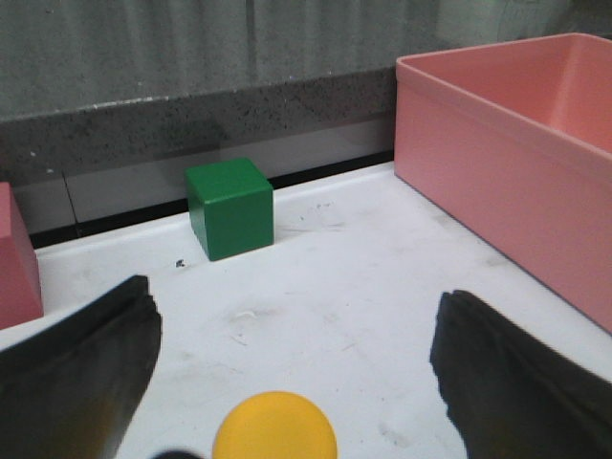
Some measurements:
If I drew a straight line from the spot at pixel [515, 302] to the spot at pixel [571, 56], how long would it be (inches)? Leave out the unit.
12.1
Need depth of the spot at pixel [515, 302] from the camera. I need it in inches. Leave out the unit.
11.6
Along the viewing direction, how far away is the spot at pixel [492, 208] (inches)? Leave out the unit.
12.8
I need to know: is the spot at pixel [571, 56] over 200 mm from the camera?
yes
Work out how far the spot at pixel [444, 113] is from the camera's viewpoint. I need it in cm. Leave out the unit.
34.1
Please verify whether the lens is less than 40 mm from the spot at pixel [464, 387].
no
